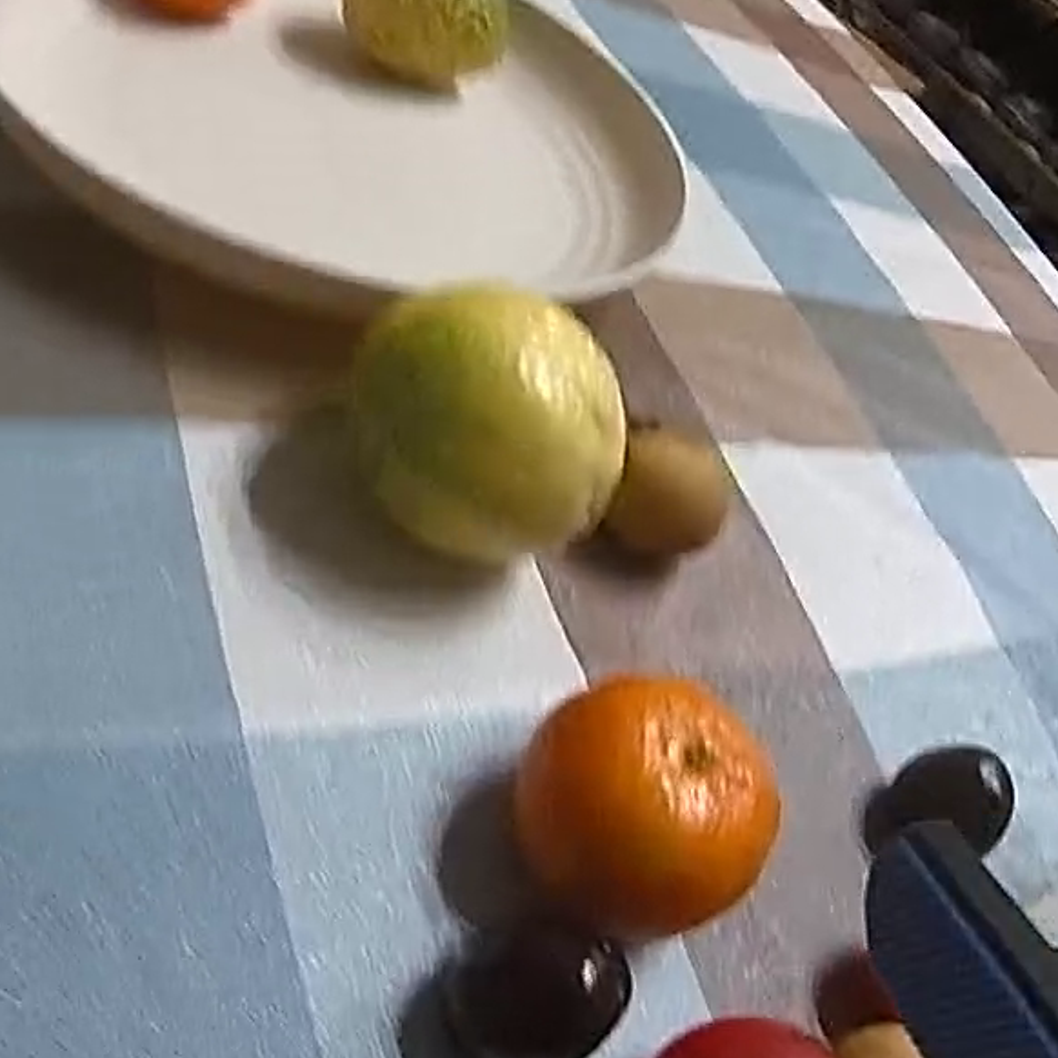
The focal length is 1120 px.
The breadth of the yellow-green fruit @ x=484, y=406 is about 5cm.
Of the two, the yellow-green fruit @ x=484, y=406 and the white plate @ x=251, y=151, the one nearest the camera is the yellow-green fruit.
